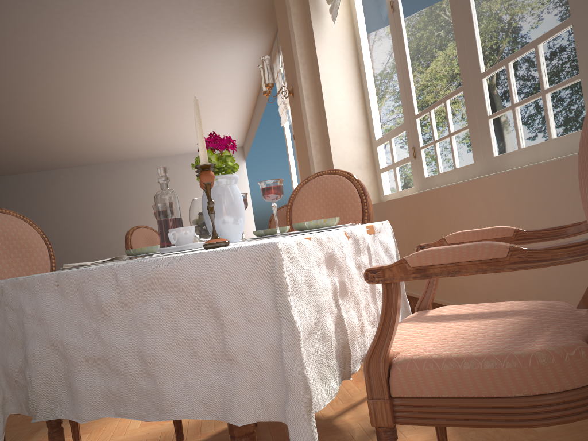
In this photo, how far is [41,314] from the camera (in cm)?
108

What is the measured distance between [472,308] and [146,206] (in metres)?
17.8

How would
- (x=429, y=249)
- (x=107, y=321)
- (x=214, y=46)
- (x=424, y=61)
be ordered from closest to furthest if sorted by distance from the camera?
(x=429, y=249) < (x=107, y=321) < (x=424, y=61) < (x=214, y=46)

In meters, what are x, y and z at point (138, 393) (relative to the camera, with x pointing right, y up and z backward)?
(-0.30, -0.32, -0.99)

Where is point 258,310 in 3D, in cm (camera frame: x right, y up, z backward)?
(-6, -14, -87)

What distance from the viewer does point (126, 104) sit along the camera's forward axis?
1128 centimetres

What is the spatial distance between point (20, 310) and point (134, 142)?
1497 cm

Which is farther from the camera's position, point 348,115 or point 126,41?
point 126,41

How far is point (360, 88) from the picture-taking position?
4.27 metres

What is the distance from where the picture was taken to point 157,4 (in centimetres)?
692

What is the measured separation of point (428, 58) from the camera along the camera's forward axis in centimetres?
305

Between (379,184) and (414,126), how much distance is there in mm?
922

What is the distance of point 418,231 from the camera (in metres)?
3.17

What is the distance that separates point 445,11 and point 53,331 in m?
2.56

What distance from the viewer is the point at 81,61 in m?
8.48

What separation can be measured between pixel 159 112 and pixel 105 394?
478 inches

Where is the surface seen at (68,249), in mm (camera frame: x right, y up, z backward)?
(-7852, -792, -17695)

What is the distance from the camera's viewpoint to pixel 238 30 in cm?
818

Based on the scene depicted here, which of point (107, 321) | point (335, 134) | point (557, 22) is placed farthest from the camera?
point (335, 134)

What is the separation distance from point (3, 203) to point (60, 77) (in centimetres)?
1034

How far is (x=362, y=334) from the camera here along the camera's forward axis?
1160 mm

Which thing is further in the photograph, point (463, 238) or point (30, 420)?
point (30, 420)

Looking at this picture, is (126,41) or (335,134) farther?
(126,41)
